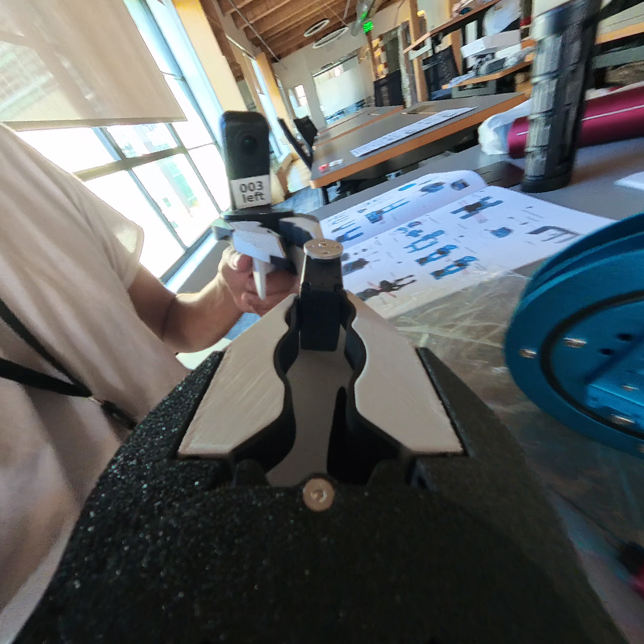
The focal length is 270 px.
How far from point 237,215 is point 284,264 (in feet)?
0.374

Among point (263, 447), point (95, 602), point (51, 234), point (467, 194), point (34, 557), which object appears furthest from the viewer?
point (467, 194)

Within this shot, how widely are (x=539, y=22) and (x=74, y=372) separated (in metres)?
0.587

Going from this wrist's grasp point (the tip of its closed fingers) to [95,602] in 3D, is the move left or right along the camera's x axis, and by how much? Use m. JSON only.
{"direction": "left", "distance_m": 0.032}

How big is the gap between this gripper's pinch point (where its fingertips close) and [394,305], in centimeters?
16.5

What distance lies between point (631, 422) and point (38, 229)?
45.3 centimetres

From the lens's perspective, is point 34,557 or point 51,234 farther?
point 51,234

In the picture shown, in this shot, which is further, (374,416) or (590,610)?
(374,416)

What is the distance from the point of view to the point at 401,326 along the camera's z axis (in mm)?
267

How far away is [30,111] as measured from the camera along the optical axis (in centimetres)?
148.8

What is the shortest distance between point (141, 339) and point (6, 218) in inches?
6.03

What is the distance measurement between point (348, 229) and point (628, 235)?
1.360 ft

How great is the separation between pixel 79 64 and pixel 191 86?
96.41 inches

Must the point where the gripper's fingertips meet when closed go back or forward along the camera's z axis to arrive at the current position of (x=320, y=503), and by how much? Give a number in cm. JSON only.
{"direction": "back", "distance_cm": 10.0}

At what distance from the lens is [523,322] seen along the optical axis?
127 millimetres

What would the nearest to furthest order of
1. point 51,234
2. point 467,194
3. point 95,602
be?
point 95,602 < point 51,234 < point 467,194

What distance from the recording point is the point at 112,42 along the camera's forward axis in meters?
2.181

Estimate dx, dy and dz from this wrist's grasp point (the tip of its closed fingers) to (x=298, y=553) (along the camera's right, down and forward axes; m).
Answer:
(-0.003, 0.053, -0.108)

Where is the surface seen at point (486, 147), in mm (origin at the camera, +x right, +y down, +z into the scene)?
(325, -346, 535)

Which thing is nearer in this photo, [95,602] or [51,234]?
[95,602]

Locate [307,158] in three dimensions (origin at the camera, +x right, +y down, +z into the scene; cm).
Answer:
(-7.9, -88.5, 145.9)

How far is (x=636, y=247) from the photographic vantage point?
9.3 cm

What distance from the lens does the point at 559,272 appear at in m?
0.116

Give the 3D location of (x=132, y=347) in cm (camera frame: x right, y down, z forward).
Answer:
(-21.5, 2.9, 30.6)

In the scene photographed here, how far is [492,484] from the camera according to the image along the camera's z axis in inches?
2.23

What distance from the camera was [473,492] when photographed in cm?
5.5

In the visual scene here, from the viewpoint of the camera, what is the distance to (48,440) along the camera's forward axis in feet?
0.733
